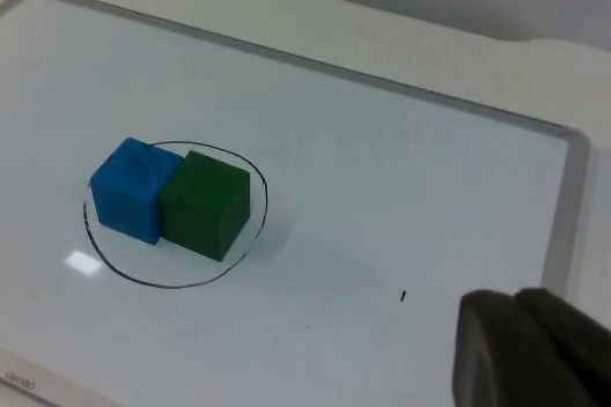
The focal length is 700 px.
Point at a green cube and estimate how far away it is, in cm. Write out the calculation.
Position in the image: (206, 195)
Edge pixels: (186, 246), (222, 161)
Apparent size = sqrt((222 - 186)^2 + (246 - 161)^2) = 92 px
Actual size ≈ 6.7 cm
Depth = focal length * actual size / apparent size = 700 * 6.7 / 92 = 51.0 cm
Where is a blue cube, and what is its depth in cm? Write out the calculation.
Position in the image: (126, 184)
Edge pixels: (117, 230), (148, 144)
Apparent size = sqrt((148 - 117)^2 + (230 - 144)^2) = 91 px
Actual size ≈ 6.7 cm
Depth = focal length * actual size / apparent size = 700 * 6.7 / 91 = 51.5 cm
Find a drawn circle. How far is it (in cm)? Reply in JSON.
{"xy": [164, 265], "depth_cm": 50.3}
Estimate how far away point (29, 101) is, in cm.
64.2
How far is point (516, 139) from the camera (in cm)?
59.7
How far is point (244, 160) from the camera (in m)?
0.581
